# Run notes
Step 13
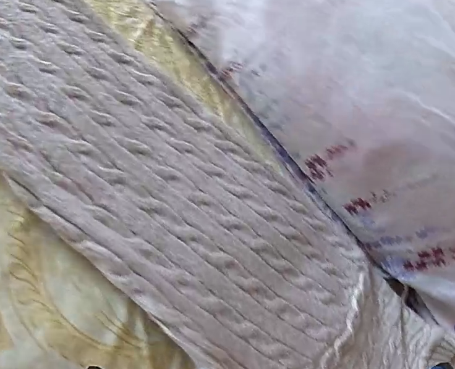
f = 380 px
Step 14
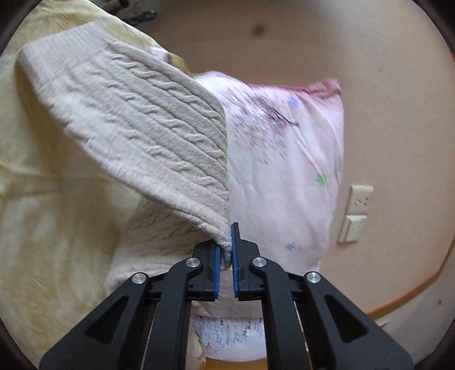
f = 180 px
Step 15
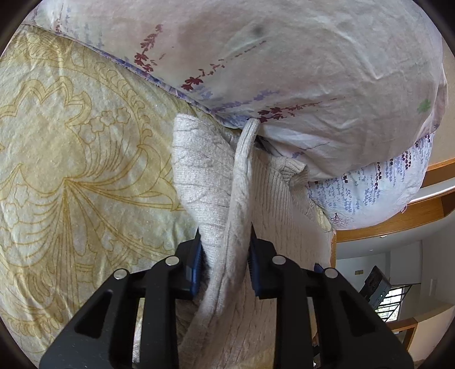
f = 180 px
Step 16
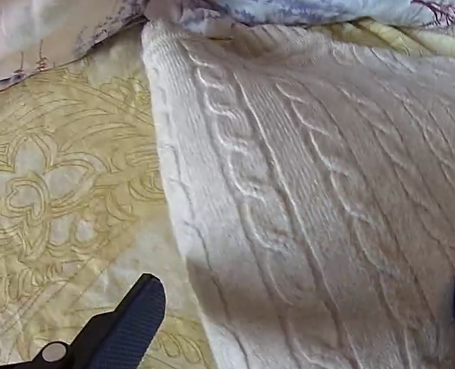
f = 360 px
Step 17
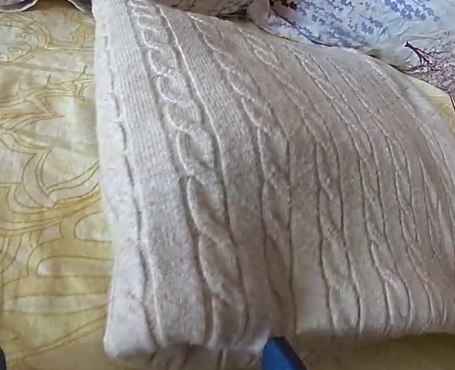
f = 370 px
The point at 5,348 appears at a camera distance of 9.8 cm.
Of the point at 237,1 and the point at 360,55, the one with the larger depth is the point at 237,1.
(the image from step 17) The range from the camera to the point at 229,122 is 12.8 cm.
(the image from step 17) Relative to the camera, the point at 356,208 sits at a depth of 14.3 cm.
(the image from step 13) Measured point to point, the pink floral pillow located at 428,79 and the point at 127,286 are 17.2 cm apart.
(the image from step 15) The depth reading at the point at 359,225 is 40.7 cm.
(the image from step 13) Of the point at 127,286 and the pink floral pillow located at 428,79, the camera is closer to the point at 127,286.
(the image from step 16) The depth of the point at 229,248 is 10.8 cm.
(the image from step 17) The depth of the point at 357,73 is 21.8 cm.
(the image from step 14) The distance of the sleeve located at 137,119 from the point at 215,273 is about 8.3 cm.
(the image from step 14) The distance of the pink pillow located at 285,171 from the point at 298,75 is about 37.7 cm.
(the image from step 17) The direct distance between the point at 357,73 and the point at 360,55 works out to 4.8 cm.
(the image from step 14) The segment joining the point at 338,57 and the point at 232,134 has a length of 50.6 cm.
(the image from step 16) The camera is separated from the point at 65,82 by 17.9 cm.
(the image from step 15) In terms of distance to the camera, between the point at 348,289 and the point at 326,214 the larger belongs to the point at 326,214.
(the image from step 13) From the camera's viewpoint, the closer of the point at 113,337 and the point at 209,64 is the point at 113,337.
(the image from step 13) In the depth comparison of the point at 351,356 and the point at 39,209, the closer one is the point at 39,209.
